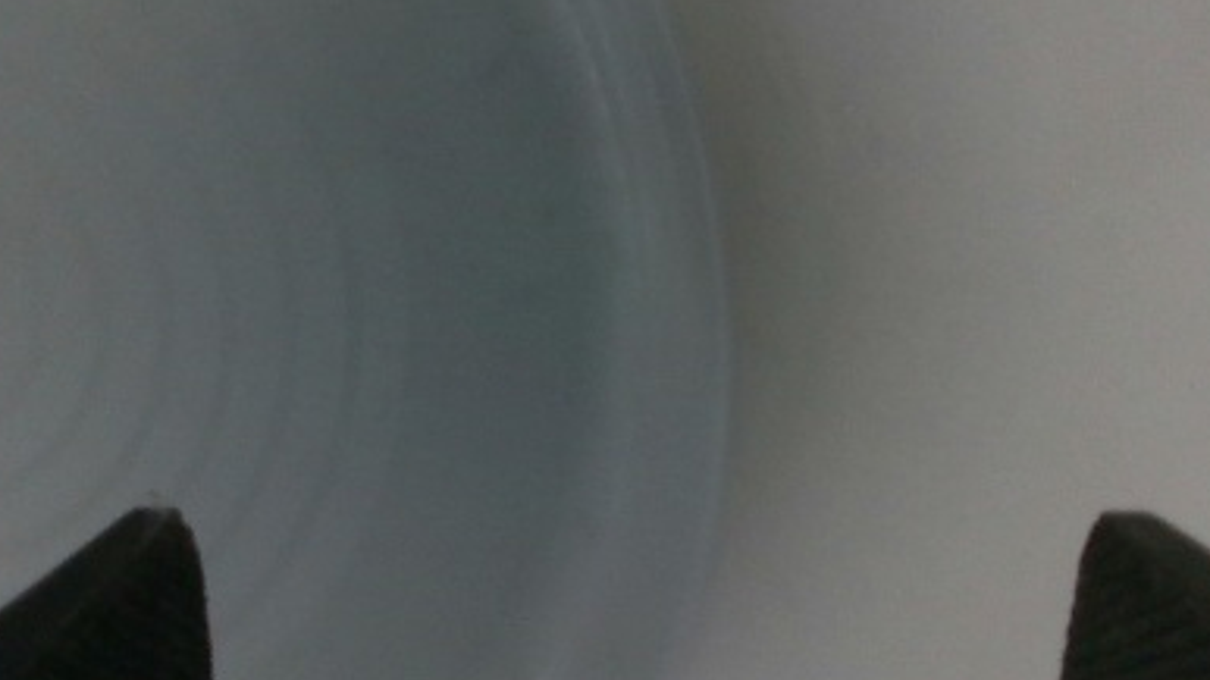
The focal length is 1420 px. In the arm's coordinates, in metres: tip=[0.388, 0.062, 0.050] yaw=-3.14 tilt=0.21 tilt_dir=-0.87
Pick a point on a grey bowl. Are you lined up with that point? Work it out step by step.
Grey bowl: at (23, 252)
Where the gripper would land: (672, 427)
Gap right in the picture ≈ -0.078 m
Gap up in the picture ≈ 0.020 m
Picture right, in the arm's axes = (cos(yaw), sin(yaw)) = (cos(-3.14), sin(-3.14)) = (-1.000, -0.002)
Picture up, in the arm's axes = (-sin(yaw), cos(yaw)) = (0.002, -1.000)
Move = gap right × picture right + gap up × picture up = -0.078 × (-1.000, -0.002) + 0.020 × (0.002, -1.000) = (0.078, -0.020) m
New position = tip + move = (0.388, 0.062) + (0.078, -0.020) = (0.466, 0.042) m
Distance to move = √(0.078² + (-0.020)²) = 0.081 m
Lined up (within 0.02 m)? 0.081 ≥ 0.02, so no
